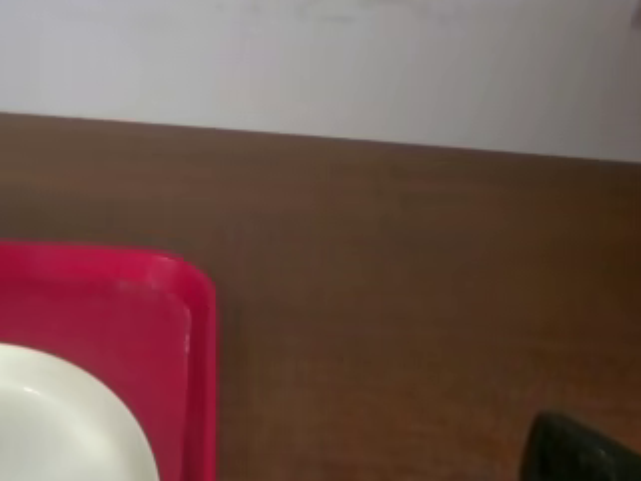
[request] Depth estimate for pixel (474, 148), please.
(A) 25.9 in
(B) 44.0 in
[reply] A
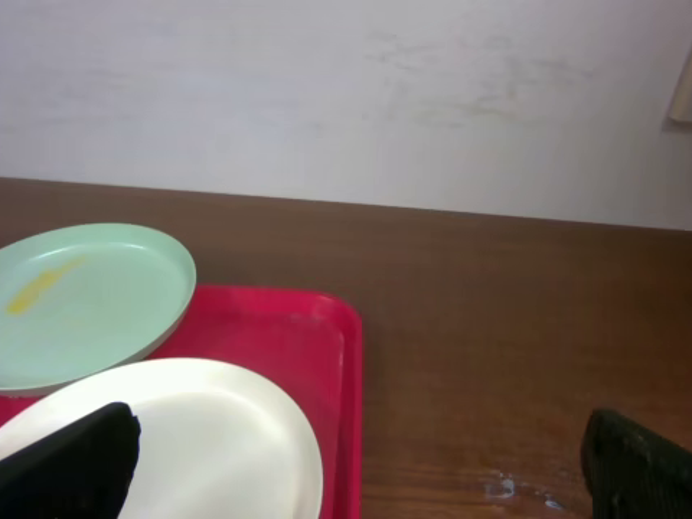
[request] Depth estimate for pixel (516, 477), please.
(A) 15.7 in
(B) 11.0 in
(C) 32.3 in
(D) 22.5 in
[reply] B
